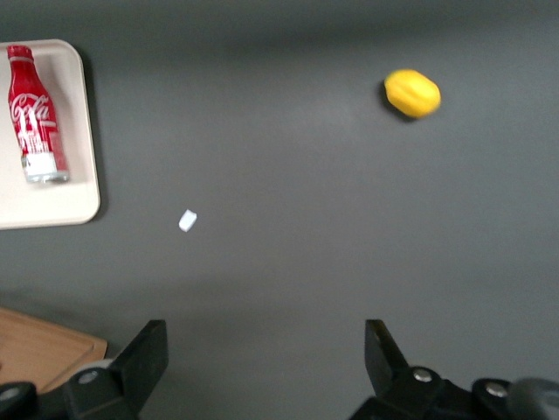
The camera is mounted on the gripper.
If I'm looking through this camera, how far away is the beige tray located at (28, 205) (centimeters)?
51.5
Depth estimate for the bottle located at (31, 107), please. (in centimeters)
45.9
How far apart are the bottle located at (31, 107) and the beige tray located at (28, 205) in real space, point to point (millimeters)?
153
